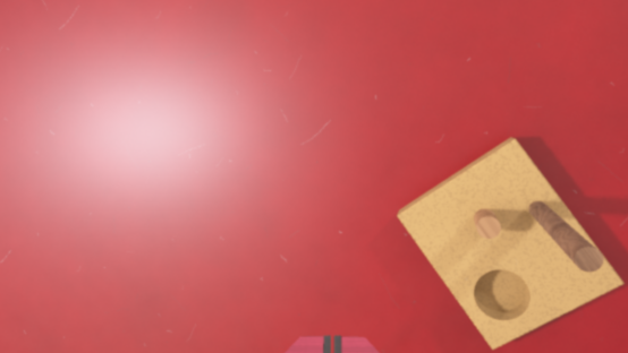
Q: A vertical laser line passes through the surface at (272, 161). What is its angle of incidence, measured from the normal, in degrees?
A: 0°.
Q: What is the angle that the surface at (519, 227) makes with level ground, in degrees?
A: 0°.
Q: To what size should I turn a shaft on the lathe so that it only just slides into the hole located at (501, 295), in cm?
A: 2 cm.
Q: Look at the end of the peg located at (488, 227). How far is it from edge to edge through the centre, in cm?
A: 1 cm.
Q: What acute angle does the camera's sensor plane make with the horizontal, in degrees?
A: 19°.
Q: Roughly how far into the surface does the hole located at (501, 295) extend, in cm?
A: 1 cm.
